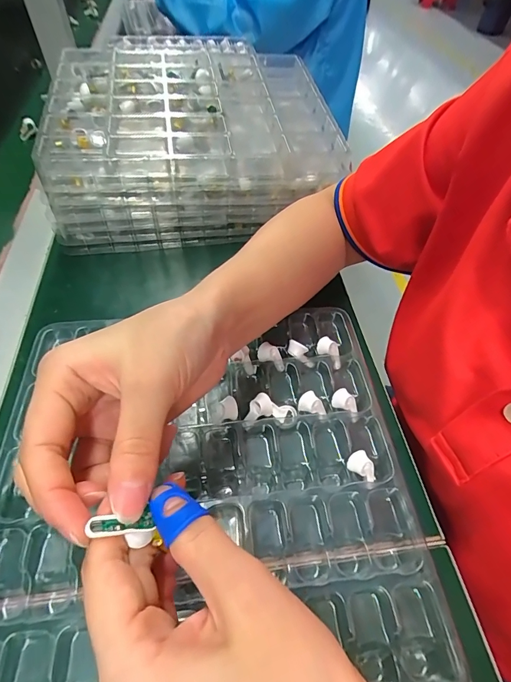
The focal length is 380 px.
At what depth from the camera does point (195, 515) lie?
0.142 metres

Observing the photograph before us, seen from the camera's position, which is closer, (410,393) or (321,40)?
(410,393)

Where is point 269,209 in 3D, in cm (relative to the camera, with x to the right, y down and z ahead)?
(1.5, -14.0, 40.3)

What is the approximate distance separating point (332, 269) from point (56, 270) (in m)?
0.275

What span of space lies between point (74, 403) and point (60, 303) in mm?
225

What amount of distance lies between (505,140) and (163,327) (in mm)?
218

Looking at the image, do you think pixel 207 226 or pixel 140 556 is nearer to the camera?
pixel 140 556

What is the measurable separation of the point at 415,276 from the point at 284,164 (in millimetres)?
190

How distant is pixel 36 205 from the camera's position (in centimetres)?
35.0

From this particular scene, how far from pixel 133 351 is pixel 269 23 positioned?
871 millimetres

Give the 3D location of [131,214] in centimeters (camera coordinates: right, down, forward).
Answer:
(-12.5, -12.7, 38.0)

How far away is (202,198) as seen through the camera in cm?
38.0

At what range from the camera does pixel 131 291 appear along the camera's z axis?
1.220ft

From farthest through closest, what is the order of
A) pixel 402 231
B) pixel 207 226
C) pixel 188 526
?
pixel 207 226
pixel 402 231
pixel 188 526

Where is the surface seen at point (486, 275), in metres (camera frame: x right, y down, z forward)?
(0.130, -0.037, 0.211)

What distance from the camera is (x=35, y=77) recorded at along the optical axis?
2.816 ft

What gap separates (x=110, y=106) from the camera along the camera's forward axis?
0.411 m

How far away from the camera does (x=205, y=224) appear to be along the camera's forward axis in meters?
0.401

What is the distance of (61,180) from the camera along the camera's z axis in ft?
1.129

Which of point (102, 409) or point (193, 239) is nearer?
point (102, 409)

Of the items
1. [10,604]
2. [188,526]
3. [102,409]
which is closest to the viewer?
[188,526]

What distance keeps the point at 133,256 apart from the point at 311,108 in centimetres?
26.8

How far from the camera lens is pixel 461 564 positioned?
0.767 ft
